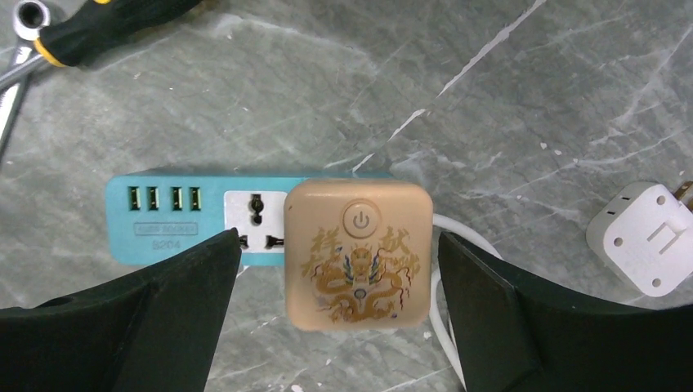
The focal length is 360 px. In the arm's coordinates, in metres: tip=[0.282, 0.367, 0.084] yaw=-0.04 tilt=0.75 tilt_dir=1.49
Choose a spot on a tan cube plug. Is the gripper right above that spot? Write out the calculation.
Tan cube plug: at (358, 255)
Going straight down, the gripper lands at: (339, 238)
Error right in the picture ~ 0.007 m
Error up in the picture ~ -0.001 m
Picture right, in the arm's axes = (cos(yaw), sin(yaw)) = (cos(-0.04), sin(-0.04)) = (0.999, -0.040)
Picture up, in the arm's axes = (-sin(yaw), cos(yaw)) = (0.040, 0.999)
Move = error right * picture right + error up * picture up = 0.007 * (0.999, -0.040) + (-0.001) * (0.040, 0.999) = (0.007, -0.001) m
New position = tip + move = (0.282, 0.367) + (0.007, -0.001) = (0.289, 0.366) m
Length of the move = sqrt(0.007**2 + (-0.001)**2) = 0.007 m
Lined up (within 0.02 m)? 0.007 < 0.02, so yes
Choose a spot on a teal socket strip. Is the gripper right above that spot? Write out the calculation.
Teal socket strip: at (163, 222)
Going straight down, the gripper lands at: (339, 238)
Error right in the picture ~ -0.093 m
Error up in the picture ~ 0.000 m
Picture right, in the arm's axes = (cos(yaw), sin(yaw)) = (cos(-0.04), sin(-0.04)) = (0.999, -0.040)
Picture up, in the arm's axes = (-sin(yaw), cos(yaw)) = (0.040, 0.999)
Move = error right * picture right + error up * picture up = -0.093 * (0.999, -0.040) + 0.000 * (0.040, 0.999) = (-0.093, 0.004) m
New position = tip + move = (0.282, 0.367) + (-0.093, 0.004) = (0.189, 0.371) m
Length of the move = sqrt((-0.093)**2 + 0.004**2) = 0.093 m
Lined up (within 0.02 m)? 0.093 >= 0.02, so no
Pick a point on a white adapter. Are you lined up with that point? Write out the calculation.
White adapter: at (645, 237)
Going straight down, the gripper lands at: (339, 238)
Error right in the picture ~ 0.190 m
Error up in the picture ~ -0.016 m
Picture right, in the arm's axes = (cos(yaw), sin(yaw)) = (cos(-0.04), sin(-0.04)) = (0.999, -0.040)
Picture up, in the arm's axes = (-sin(yaw), cos(yaw)) = (0.040, 0.999)
Move = error right * picture right + error up * picture up = 0.190 * (0.999, -0.040) + (-0.016) * (0.040, 0.999) = (0.189, -0.024) m
New position = tip + move = (0.282, 0.367) + (0.189, -0.024) = (0.471, 0.343) m
Length of the move = sqrt(0.189**2 + (-0.024)**2) = 0.191 m
Lined up (within 0.02 m)? 0.191 >= 0.02, so no
